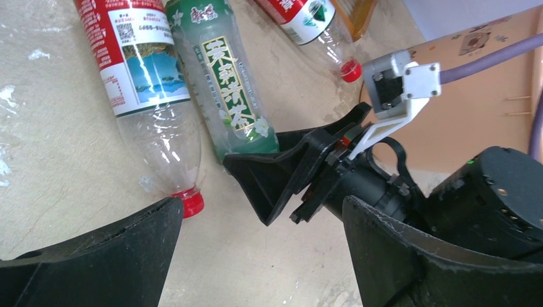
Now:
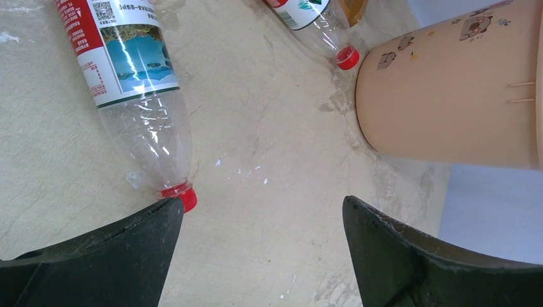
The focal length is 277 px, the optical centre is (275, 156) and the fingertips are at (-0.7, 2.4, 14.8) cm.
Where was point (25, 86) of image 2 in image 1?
[53, 97]
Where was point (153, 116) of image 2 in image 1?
[165, 125]
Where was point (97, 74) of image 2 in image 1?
[117, 87]
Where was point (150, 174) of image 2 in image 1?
[162, 178]
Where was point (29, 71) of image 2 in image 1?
[57, 83]
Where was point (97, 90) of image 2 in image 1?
[116, 101]
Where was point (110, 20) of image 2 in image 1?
[131, 39]
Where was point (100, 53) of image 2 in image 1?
[121, 68]
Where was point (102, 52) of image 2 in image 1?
[123, 68]
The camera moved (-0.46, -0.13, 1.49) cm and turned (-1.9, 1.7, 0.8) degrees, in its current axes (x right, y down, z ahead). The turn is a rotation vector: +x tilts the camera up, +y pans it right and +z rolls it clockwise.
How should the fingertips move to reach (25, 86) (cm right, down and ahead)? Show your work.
Match in image 1: (53, 97)
Lens distortion: small, but the shift is too small to rely on once the turn is undone
Depth by eye ≈ 19.9 cm
Right of the camera ≈ -18.2 cm
Down from the camera ≈ -5.1 cm
Offset = (right, down, depth) − fingertips = (-18.2, -5.1, 19.9) − (-0.7, 2.4, 14.8) = (-17.5, -7.5, 5.1) cm
Between the fingers? no
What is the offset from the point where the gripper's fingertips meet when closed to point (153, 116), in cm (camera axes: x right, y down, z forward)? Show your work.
Match in image 1: (165, 125)
Lens distortion: small
Corrected for the turn = (165, 125) rotated by (1.9, -1.7, -0.8) degrees = (154, 117)
Disparity in x = 154 − 153 = 1 px, too small to triangulate
Depth by eye ≈ 20.5 cm
Right of the camera = (x − centre x) × depth ÷ focal length = (153 − 275) × 20.5 ÷ 277 = -9.0 cm
Down from the camera = (y − centre y) × depth ÷ focal length = (116 − 156) × 20.5 ÷ 277 = -3.0 cm
Offset = (right, down, depth) − fingertips = (-9.0, -3.0, 20.5) − (-0.7, 2.4, 14.8) = (-8.3, -5.4, 5.7) cm
Between the fingers? no
